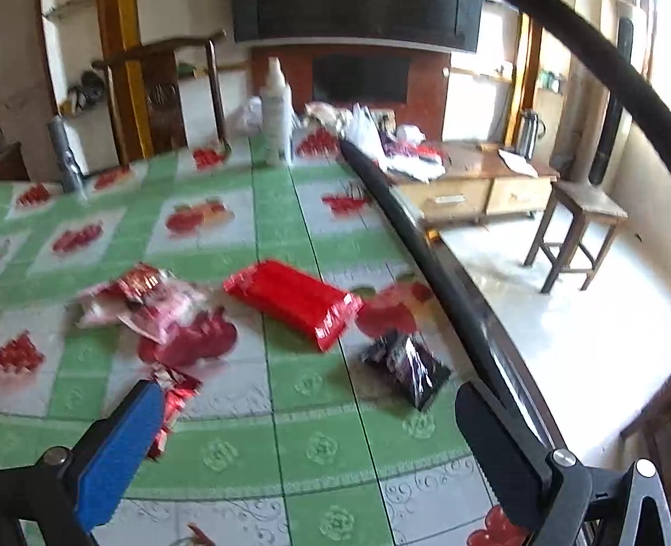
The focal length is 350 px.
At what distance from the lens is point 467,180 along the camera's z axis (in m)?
1.58

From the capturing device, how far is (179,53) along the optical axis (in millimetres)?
1199

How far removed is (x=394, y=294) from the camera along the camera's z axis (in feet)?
1.02

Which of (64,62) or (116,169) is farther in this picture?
(64,62)

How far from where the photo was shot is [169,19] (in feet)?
3.50

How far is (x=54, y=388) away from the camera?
8.15 inches

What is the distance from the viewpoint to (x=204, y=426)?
0.20m

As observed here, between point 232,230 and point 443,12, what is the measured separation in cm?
166.7

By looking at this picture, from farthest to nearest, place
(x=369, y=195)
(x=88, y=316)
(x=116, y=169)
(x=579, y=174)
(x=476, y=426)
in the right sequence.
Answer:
(x=579, y=174)
(x=116, y=169)
(x=369, y=195)
(x=88, y=316)
(x=476, y=426)

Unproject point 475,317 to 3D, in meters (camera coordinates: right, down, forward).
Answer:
(0.121, 0.037, 0.281)

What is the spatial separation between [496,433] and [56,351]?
34.0 cm

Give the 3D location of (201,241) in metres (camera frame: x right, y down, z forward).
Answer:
(-0.151, -0.037, 0.371)

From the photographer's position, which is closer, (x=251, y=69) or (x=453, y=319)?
(x=453, y=319)

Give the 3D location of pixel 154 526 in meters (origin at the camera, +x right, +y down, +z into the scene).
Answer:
(-0.107, 0.153, 0.145)

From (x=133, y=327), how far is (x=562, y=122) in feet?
8.75

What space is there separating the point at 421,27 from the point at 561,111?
1.23 metres

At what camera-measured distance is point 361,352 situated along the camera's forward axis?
262 millimetres

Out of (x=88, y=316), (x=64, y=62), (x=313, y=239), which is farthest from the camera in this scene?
(x=64, y=62)

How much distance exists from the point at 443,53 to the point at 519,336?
1.48m

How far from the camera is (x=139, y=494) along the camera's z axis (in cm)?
16.0

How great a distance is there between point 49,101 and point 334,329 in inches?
70.99

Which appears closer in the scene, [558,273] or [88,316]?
[88,316]

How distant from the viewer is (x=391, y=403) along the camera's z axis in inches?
8.95
